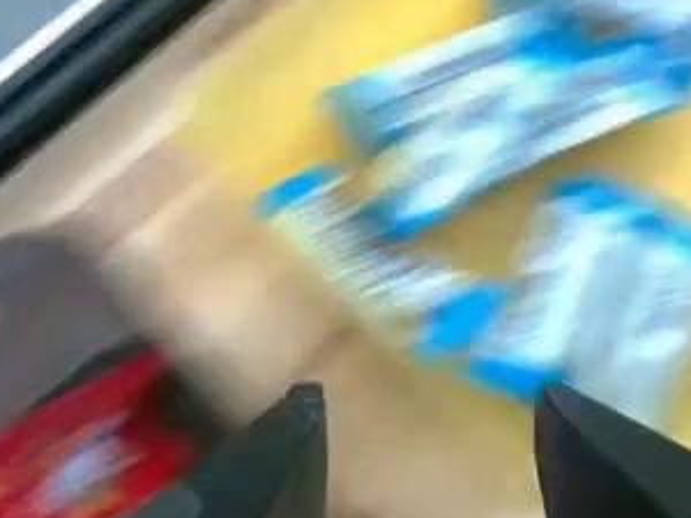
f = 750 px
Query: Find the depth of the spot at (185,189).
Result: 0.286 metres
Query: Does the camera see the spot at (671,493) at a greater distance than the spot at (95,351)?
Result: no
Query: How far is the spot at (576,369) to the spot at (95,351)?
Result: 0.165 metres
Query: Which is nearer to us in this shot, the spot at (309,118) or the spot at (576,369)?
Result: the spot at (576,369)
Query: Estimate the distance from the camera to the spot at (307,148).
Result: 0.288 metres
Query: What is the distance between the camera and the spot at (537,424)?
Result: 0.103 metres
Query: How far apart, point to point, are the spot at (185,189) and the spot at (537,424)?
Result: 0.208 metres
